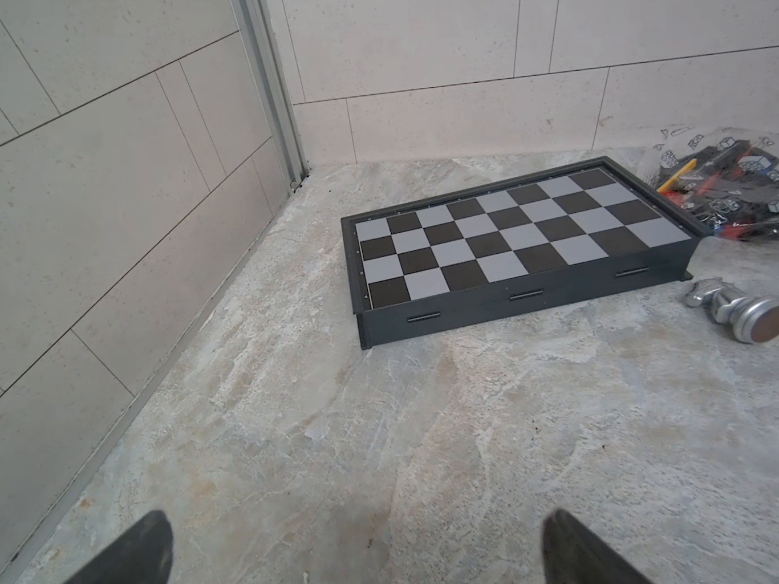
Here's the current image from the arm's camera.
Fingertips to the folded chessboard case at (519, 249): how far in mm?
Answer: 244 mm
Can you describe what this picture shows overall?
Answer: A folded checkered game board case rests on a mottled stone-like surface in a corner with pale panelled walls. To its right are a silver-coloured object with a brown round end and a clear plastic bag of mixed items. Two dark, blurry gripper tips poke in at the bottom edge.
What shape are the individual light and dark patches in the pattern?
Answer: Square
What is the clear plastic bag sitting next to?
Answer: The checkered board case
